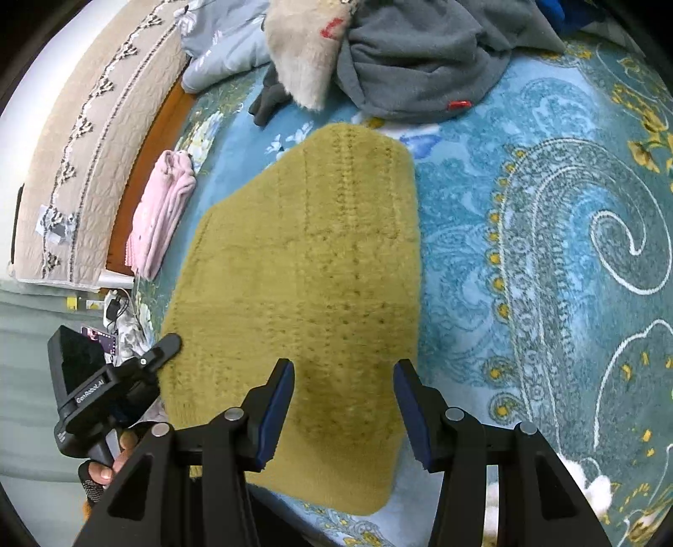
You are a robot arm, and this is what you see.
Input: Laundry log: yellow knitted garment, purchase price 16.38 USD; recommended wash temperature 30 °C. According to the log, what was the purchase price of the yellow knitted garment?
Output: Its purchase price was 16.38 USD.
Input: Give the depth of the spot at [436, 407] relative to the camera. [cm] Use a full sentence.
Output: From the viewpoint of this photo, the spot at [436, 407] is 7.8 centimeters away.
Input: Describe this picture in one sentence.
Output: A black gripper is held over a mustard-yellow knitted garment on a blue patterned bedspread, with grey and other clothes piled at the top and a folded pink item near the left edge of the bed.
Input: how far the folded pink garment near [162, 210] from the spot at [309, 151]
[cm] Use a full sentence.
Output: distance from the folded pink garment near [162, 210] to the spot at [309, 151] is roughly 49.4 centimeters
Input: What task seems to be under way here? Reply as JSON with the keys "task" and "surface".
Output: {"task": "folding or arranging clothes", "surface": "bed"}
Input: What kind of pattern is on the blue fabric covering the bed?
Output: It has a paisley and floral pattern.
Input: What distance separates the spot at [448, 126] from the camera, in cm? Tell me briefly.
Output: The spot at [448, 126] is at a depth of 16.2 centimeters.
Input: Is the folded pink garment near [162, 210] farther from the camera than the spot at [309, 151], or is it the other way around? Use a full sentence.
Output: From the camera's viewpoint, the farther of the folded pink garment near [162, 210] and the spot at [309, 151] is the folded pink garment near [162, 210].
